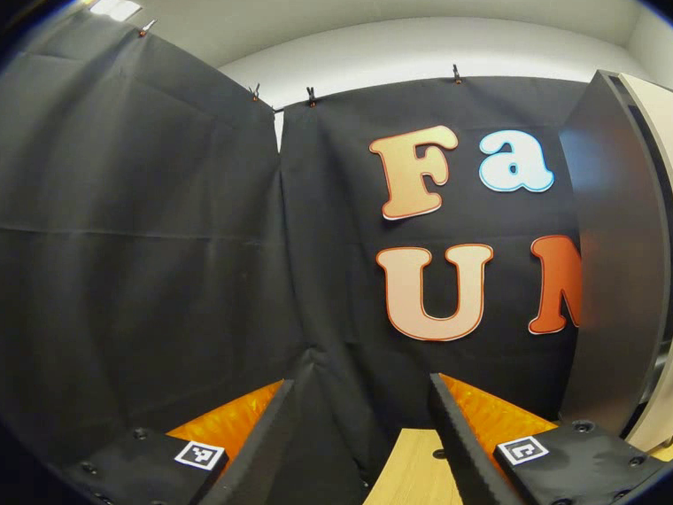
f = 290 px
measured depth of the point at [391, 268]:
86.0 centimeters.
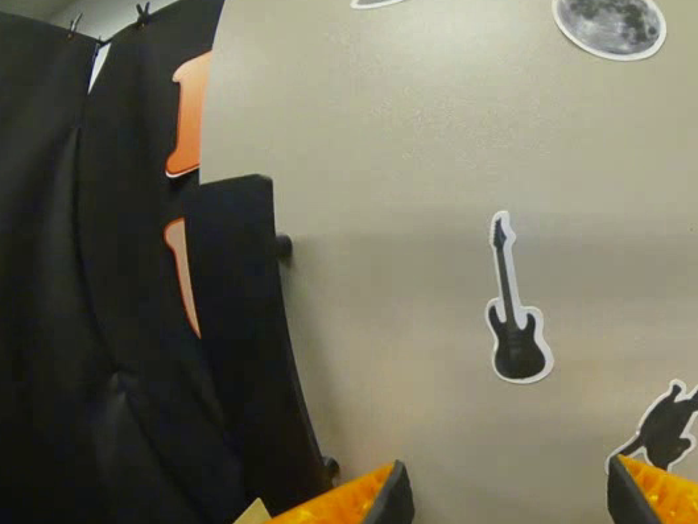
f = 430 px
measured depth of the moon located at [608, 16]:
11.6 centimeters.
